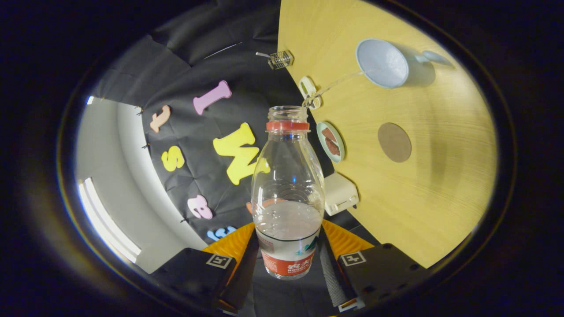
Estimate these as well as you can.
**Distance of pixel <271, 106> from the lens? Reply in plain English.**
From where the picture was taken, pixel <271, 106> is about 30.5 inches away.

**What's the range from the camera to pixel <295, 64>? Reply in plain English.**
From the look of it, pixel <295, 64> is 18.2 inches from the camera.

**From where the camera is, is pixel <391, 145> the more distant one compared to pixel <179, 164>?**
no

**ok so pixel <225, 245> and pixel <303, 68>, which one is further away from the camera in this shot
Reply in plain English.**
Comparing pixel <303, 68> and pixel <225, 245>, the more distant object is pixel <303, 68>.

